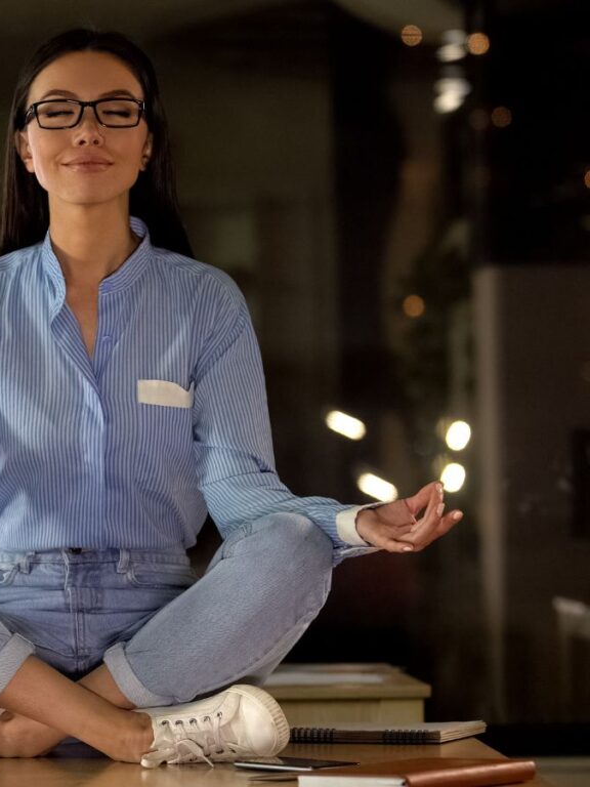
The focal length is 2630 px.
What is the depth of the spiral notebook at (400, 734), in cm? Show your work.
Edges: (290, 738), (484, 731)
True span across the view ≈ 20.2 cm
Span in the image = √((484 − 290)² + (738 − 731)²) = 194 px
Distance from the camera = focal length × true span / span in the image = 2630 × 20.2 / 194 = 273.8 cm
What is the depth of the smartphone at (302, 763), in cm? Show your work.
Edges: (233, 764), (357, 764)
True span across the view ≈ 12.1 cm
Span in the image = 357 − 233 = 124 px
Distance from the camera = focal length × true span / span in the image = 2630 × 12.1 / 124 = 256.6 cm
